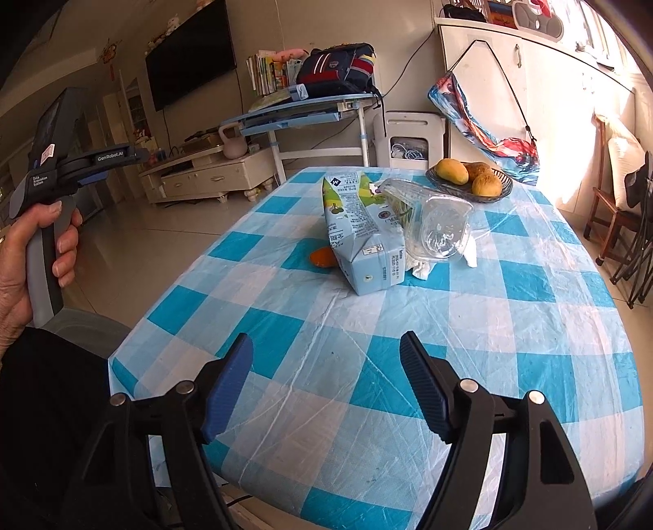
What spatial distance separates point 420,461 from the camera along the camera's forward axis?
99 mm

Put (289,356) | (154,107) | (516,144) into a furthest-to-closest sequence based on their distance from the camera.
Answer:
1. (154,107)
2. (516,144)
3. (289,356)

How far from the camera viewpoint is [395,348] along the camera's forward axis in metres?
0.16

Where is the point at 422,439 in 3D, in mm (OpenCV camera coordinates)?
(53, 92, 109)

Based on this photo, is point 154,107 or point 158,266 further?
point 154,107

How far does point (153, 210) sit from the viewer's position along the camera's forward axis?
2063 mm

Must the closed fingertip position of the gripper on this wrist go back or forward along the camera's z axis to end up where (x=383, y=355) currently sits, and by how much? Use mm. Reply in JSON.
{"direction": "forward", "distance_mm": 32}

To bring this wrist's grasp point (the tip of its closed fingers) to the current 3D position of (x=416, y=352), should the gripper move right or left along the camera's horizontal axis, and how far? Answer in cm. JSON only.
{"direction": "right", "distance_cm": 3.5}

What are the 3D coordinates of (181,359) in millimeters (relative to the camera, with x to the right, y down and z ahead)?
(-120, 71, 174)

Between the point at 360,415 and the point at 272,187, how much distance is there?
5.750ft

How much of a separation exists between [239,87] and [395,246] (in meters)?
1.94

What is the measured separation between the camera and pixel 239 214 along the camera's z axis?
1460mm

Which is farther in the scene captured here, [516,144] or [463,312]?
[516,144]

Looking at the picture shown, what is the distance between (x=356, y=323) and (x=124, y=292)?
1.41 metres

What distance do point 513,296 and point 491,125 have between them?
3.694ft

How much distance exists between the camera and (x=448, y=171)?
348 mm

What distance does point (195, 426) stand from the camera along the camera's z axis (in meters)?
0.06

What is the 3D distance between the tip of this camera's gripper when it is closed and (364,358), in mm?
46

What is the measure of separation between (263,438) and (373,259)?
139 millimetres

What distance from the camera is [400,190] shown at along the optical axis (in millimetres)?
207

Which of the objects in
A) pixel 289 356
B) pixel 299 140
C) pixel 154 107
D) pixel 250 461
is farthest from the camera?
pixel 154 107

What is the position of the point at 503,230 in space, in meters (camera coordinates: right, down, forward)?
(0.216, -0.053, 0.249)

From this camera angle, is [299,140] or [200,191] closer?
[299,140]

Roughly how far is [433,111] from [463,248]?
133.8 centimetres

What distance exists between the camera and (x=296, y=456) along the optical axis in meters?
0.11

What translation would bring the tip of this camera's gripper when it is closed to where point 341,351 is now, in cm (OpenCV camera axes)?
(1.0, 1.8, 4.0)

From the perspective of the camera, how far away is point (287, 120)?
101.4 centimetres
